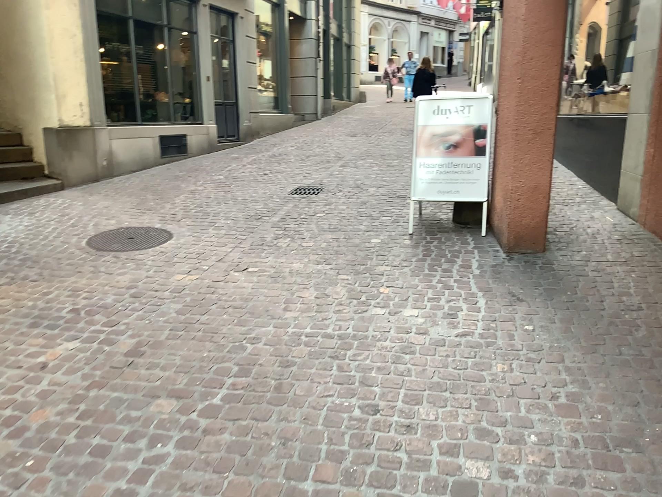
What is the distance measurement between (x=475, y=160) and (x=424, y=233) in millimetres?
737

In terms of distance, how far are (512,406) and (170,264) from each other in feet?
9.53

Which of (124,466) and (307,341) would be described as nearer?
(124,466)

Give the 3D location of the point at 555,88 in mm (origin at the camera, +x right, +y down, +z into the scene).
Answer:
(1610, -1122, 3848)

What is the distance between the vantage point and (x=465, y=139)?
4586mm

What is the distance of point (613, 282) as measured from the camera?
3547mm

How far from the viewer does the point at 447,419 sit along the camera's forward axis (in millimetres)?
2287

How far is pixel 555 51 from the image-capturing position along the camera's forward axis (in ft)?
12.4

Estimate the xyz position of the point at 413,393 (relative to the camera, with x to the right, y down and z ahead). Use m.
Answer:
(0.40, 0.65, 2.47)

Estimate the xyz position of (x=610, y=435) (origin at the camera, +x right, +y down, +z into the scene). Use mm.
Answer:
(1112, 726, 2150)

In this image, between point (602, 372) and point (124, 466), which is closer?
point (124, 466)

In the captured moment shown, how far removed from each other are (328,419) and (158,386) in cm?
89

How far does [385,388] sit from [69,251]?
3.36 m

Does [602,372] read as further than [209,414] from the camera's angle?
Yes

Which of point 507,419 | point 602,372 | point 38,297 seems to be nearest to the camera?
point 507,419

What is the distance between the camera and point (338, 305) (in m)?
3.46

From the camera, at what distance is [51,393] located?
2.62 metres

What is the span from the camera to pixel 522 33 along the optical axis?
375 centimetres

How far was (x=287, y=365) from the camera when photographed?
2.78 meters

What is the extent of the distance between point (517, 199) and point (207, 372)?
2.54m

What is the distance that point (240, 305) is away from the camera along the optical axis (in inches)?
140

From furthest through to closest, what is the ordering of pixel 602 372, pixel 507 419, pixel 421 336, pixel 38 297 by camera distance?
pixel 38 297, pixel 421 336, pixel 602 372, pixel 507 419

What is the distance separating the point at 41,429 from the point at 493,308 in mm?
2438
